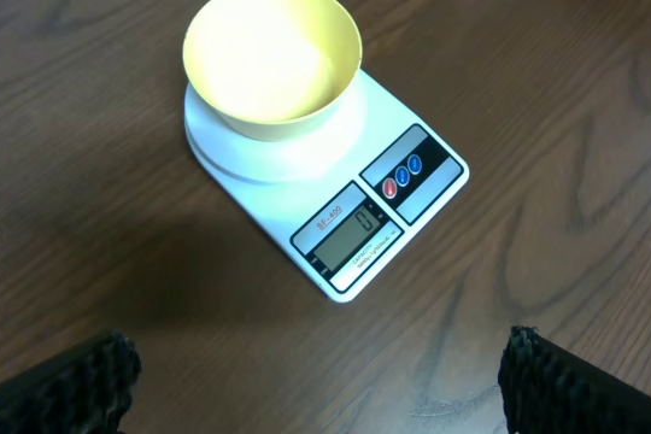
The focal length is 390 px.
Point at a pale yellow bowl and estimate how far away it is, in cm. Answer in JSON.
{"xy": [273, 50], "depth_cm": 30.6}
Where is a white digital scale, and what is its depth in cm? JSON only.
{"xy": [341, 188], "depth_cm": 29.4}
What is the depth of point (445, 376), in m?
0.272
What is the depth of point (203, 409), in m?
0.262
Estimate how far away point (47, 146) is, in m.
0.324
